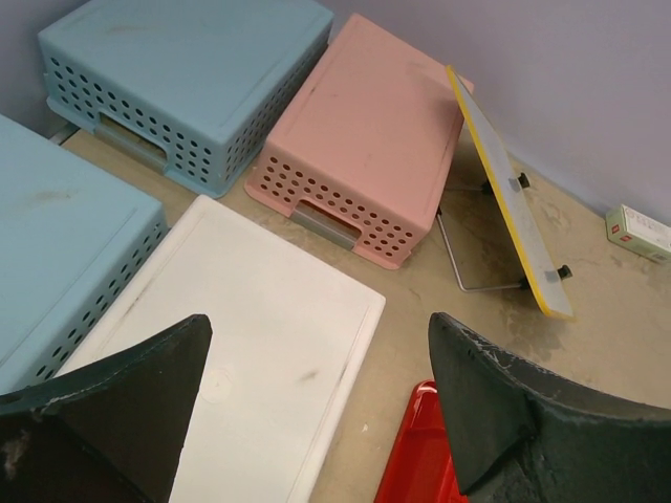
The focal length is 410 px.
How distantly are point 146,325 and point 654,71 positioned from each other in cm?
66.0

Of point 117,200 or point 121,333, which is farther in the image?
point 117,200

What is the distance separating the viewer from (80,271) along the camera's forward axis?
11.40 inches

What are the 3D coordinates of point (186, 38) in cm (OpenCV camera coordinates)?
(-15.8, -22.2, 41.3)

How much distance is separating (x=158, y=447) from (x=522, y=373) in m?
0.091

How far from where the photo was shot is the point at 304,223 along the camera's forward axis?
18.25 inches

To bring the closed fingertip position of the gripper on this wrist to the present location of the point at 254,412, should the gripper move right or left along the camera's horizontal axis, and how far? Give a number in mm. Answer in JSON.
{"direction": "left", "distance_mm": 54}

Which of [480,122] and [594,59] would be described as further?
[594,59]

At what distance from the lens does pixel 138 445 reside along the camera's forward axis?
93 mm

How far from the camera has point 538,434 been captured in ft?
0.233

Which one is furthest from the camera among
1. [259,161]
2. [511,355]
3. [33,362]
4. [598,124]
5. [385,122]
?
[598,124]

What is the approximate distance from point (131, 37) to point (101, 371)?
0.413m

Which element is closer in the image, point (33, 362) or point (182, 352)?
point (182, 352)

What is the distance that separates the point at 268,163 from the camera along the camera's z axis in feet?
1.376

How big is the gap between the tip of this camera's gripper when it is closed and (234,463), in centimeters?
18.5

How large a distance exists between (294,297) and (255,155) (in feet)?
0.730

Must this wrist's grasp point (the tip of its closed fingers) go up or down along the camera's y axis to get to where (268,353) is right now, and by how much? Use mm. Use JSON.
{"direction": "down", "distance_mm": 51}

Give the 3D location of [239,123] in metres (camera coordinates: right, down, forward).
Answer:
(-0.098, -0.128, 0.395)

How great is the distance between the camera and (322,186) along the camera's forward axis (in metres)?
0.418

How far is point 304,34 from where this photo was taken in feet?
1.553

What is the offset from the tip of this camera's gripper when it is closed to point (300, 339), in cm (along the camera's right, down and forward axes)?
(-2.4, 4.2, 17.9)

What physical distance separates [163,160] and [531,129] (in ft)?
1.777

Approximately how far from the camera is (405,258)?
18.49 inches

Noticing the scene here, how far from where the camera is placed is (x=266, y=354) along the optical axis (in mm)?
313

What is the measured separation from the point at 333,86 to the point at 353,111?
0.125ft

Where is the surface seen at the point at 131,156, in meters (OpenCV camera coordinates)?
(-0.222, -0.105, 0.430)

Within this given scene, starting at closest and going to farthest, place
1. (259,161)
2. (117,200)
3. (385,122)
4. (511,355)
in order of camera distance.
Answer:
1. (511,355)
2. (117,200)
3. (259,161)
4. (385,122)
